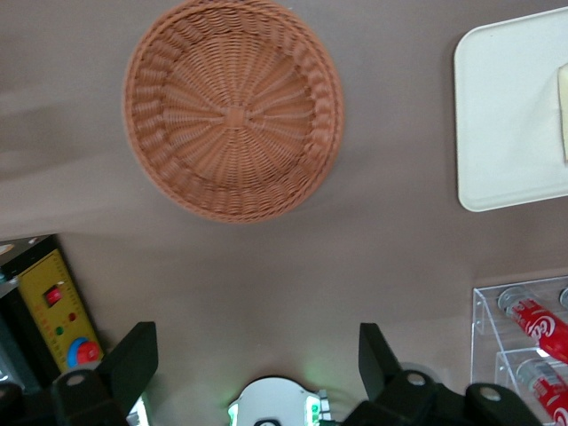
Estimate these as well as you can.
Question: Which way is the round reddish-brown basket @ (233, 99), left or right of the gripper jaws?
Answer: Hmm, left.

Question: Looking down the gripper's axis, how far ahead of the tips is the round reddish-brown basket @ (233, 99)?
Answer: About 13.9 inches.

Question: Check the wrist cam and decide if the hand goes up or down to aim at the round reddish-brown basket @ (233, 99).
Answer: Shift up, then it points at the round reddish-brown basket @ (233, 99).

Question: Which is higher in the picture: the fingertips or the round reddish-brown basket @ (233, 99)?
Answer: The round reddish-brown basket @ (233, 99) is higher in the picture.

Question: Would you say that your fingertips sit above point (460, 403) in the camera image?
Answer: Yes.

